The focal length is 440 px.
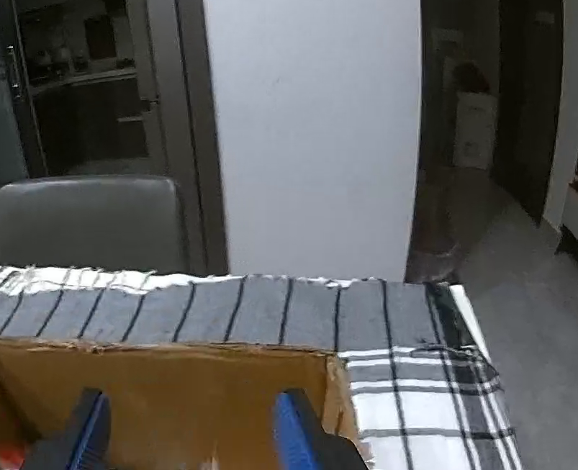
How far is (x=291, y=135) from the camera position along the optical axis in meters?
1.281

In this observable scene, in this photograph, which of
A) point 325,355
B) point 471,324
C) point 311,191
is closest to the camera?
point 325,355

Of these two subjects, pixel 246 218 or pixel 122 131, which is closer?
pixel 246 218

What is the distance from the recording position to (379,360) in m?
0.447

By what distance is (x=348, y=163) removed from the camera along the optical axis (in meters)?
1.313

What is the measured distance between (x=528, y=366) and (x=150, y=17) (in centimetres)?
180.0

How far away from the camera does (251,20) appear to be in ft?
3.707

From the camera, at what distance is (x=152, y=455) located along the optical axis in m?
0.282

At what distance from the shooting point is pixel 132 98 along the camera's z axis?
122.90 inches

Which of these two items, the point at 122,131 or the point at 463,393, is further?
the point at 122,131

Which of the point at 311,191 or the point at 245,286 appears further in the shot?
the point at 311,191

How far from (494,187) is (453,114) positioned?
2.227ft

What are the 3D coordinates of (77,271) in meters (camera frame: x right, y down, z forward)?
(-0.309, 0.051, 0.598)

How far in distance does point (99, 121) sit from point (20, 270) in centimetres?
297.7

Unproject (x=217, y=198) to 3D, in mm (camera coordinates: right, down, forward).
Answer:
(-223, -117, 1393)

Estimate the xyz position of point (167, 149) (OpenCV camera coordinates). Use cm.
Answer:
(-42.8, -31.4, 154.1)

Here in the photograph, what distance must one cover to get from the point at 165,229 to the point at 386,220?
0.907 meters

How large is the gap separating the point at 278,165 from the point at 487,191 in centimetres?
213.9

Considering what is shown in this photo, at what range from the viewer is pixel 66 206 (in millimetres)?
644

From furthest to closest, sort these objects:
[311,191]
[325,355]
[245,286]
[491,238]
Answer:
[491,238] > [311,191] > [245,286] > [325,355]

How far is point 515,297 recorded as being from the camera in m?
1.812

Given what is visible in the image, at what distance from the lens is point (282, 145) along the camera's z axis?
130.1 cm

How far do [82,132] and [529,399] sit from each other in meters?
3.443
